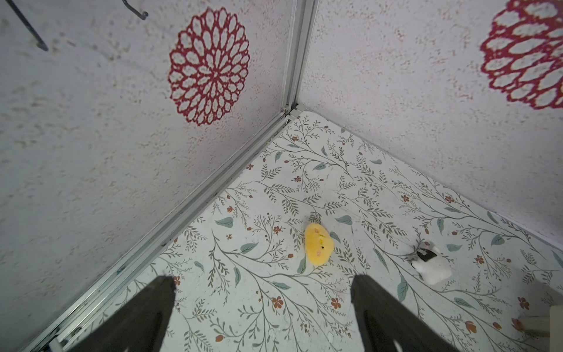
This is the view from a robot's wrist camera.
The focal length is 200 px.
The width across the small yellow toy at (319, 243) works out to 5 centimetres.
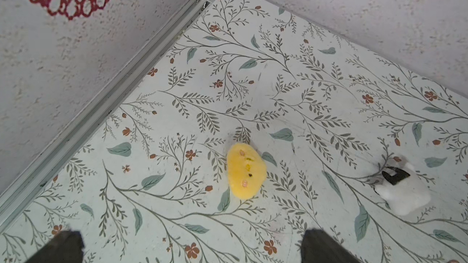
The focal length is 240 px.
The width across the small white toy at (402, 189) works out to 5 centimetres.
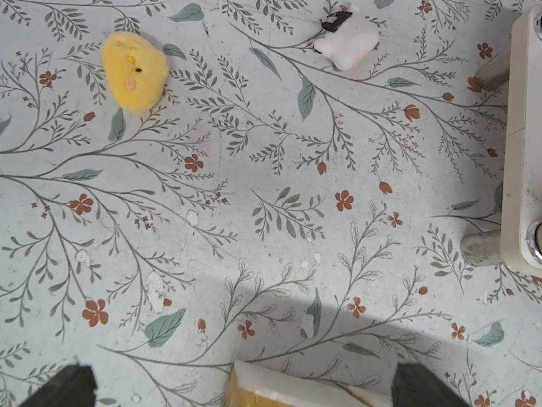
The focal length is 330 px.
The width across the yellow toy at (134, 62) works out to 5 centimetres.
